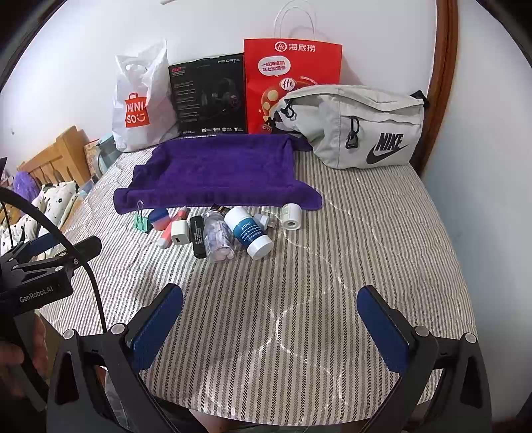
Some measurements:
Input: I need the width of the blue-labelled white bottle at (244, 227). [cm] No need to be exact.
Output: 3 centimeters
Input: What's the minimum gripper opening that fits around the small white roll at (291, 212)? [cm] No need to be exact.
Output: Probably around 3 centimeters.
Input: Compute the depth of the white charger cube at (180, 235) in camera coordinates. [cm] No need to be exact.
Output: About 28 centimeters from the camera.
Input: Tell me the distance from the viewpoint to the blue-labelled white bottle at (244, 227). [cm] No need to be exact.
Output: Its depth is about 27 centimeters.
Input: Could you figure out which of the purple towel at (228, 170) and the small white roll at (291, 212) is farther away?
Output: The purple towel is farther.
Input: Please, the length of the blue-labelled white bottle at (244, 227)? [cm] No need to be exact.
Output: Looks like 8 centimeters.
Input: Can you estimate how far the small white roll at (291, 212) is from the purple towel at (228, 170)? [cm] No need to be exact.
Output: The distance is about 19 centimeters.
